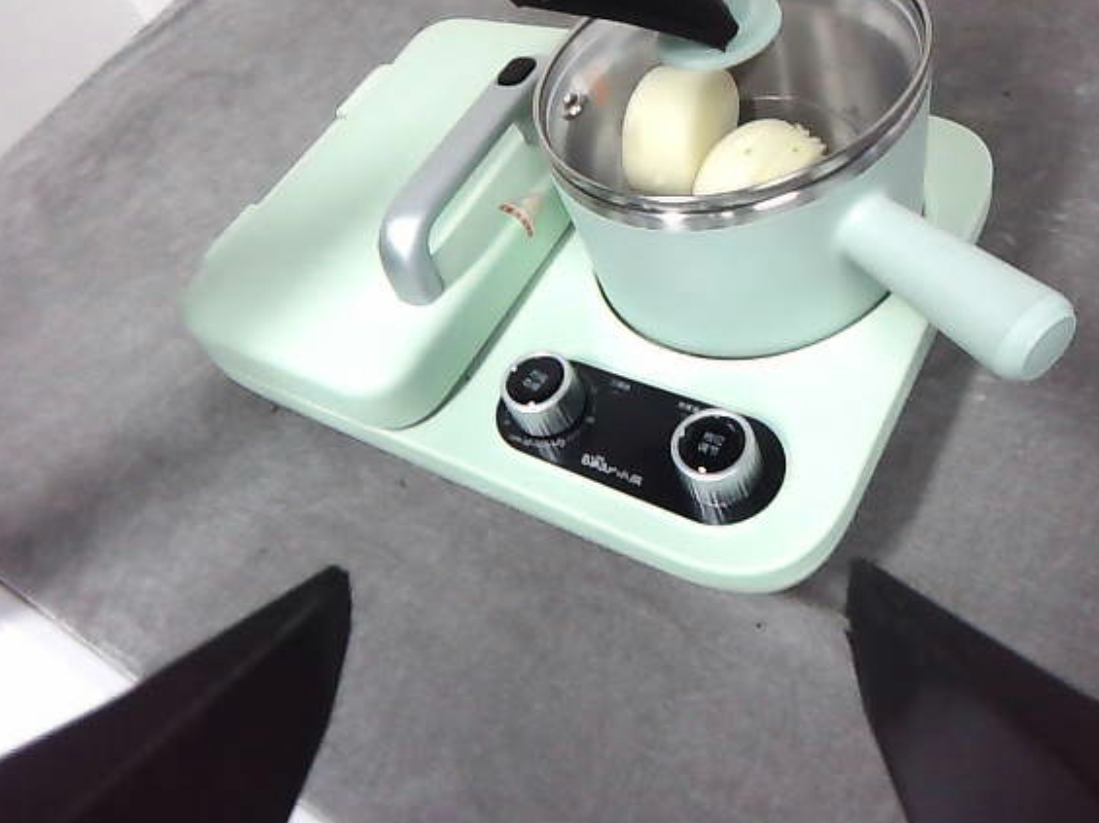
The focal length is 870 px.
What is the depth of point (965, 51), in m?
0.53
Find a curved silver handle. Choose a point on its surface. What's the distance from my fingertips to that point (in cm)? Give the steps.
Where the fingertips would meet: at (604, 593), depth ≈ 12.3 cm
Curved silver handle: at (407, 257), depth ≈ 38.5 cm
Forward = object depth − fingertip depth = 38.5 − 12.3 = 26.2 cm
Right of the fingertips ≈ -8.4 cm
Down from the fingertips ≈ -8.4 cm
Straight-line distance = √(forward² + right² + down²) = √(26.2² + (-8.4)² + (-8.4)²) = 28.8 cm
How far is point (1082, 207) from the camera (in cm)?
44.1
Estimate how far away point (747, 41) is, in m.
0.33
